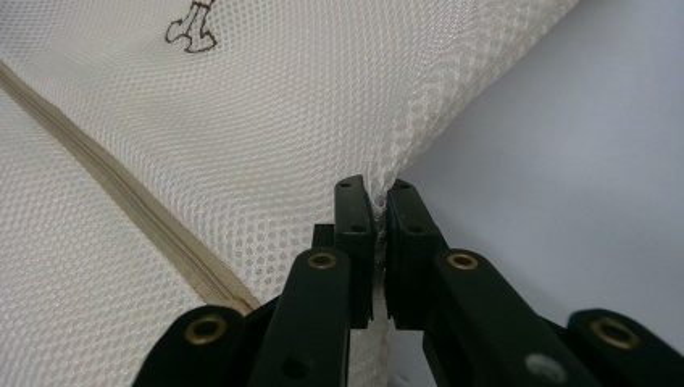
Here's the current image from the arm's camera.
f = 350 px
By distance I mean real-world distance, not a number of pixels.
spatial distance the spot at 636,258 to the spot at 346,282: 0.11 m
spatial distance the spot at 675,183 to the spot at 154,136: 0.22 m
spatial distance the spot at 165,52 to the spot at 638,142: 0.24 m
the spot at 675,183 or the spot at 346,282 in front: The spot at 346,282
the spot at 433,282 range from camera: 0.07 m
